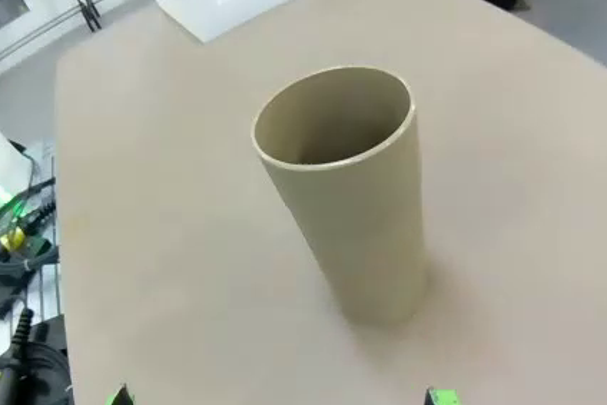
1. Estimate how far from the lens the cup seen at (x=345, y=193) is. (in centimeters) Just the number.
24.5
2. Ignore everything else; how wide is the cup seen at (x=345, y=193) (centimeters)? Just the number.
7.2
